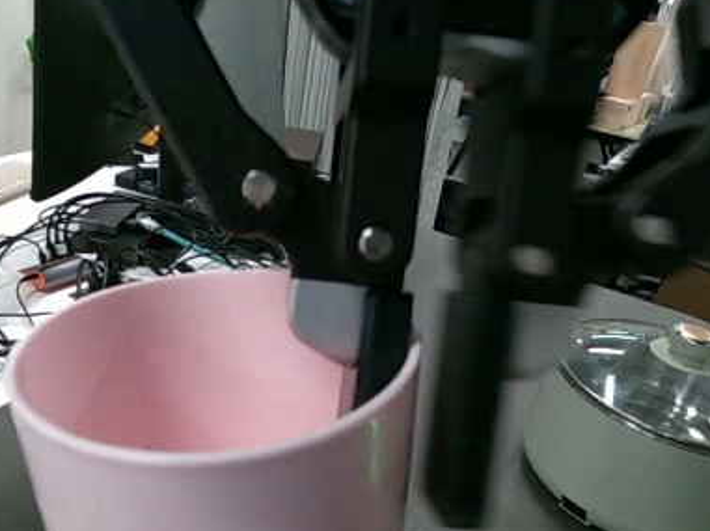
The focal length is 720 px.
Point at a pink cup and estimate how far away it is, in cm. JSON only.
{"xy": [220, 515], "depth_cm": 9.2}
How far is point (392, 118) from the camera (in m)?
0.109
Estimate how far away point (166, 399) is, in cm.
15.3
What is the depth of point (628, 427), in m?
0.640
